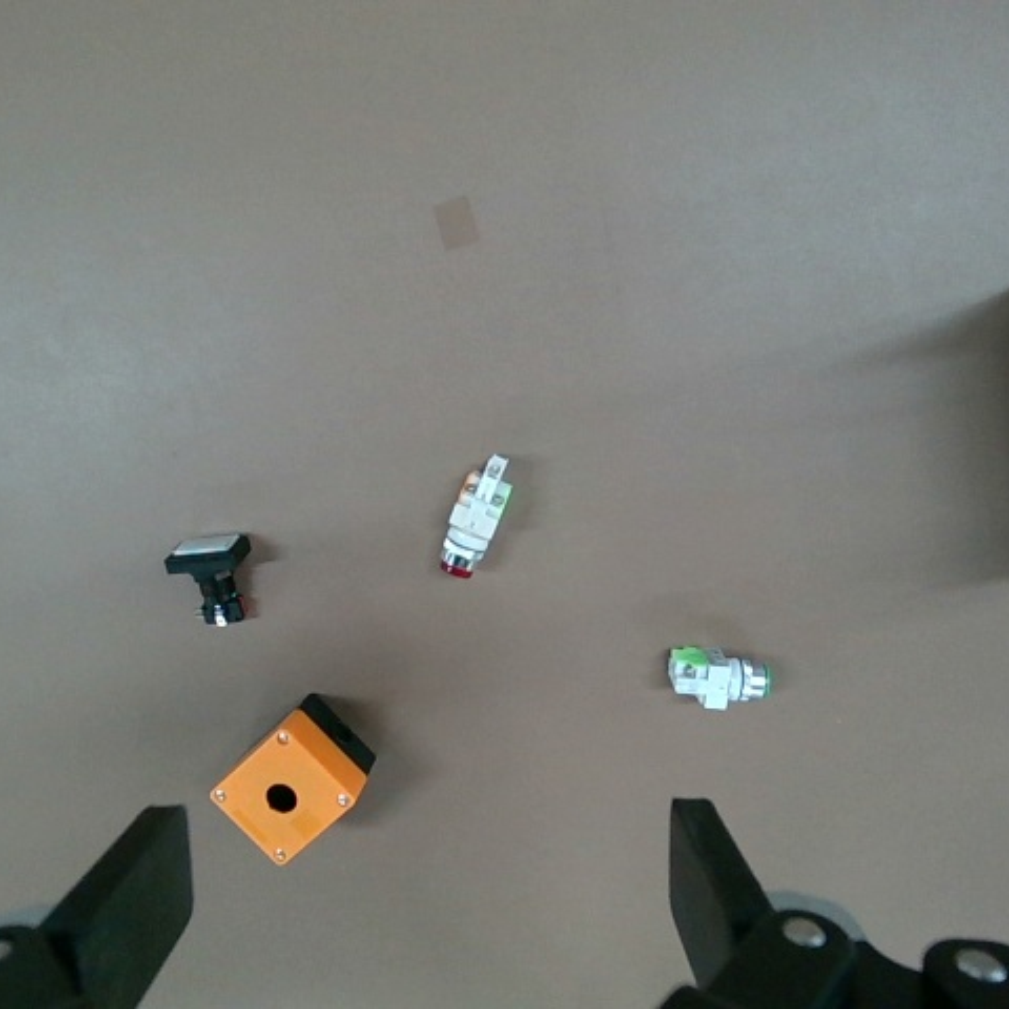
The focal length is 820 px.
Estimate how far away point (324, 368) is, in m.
0.555
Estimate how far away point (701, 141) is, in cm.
50.4
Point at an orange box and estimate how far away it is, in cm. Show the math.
Position in the image: (303, 776)
Endpoints: (247, 833), (349, 730)
Span in pixels = sqrt((349 - 247)^2 + (833 - 730)^2) = 145 px
True span: about 9.6 cm
Depth = focal length * true span / span in pixels = 820 * 9.6 / 145 = 54.3 cm
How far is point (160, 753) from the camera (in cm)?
62.4
